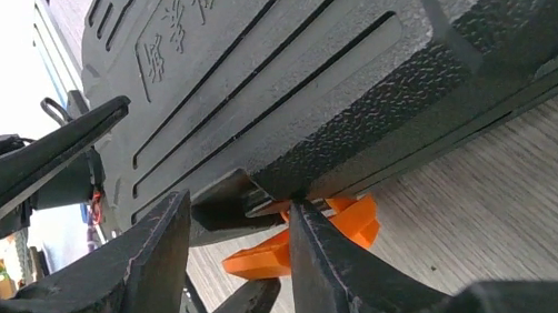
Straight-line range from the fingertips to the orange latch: 2.1 centimeters.
